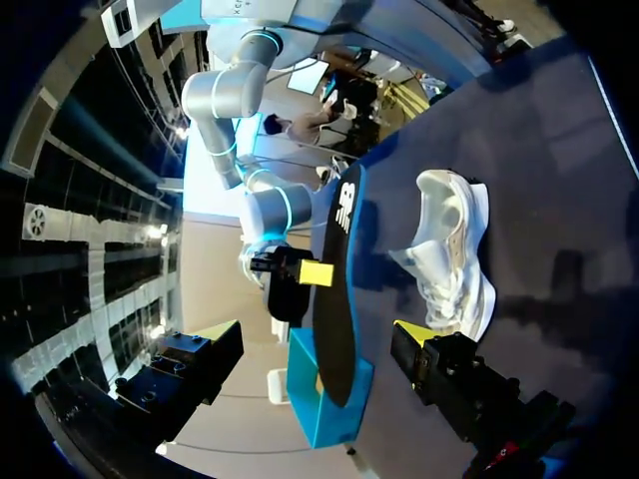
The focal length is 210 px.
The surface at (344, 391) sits 0.17 metres from the camera.
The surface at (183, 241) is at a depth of 2.07 metres.
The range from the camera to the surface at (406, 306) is 0.41 metres.
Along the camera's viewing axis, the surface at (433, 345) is 0.07 metres out.
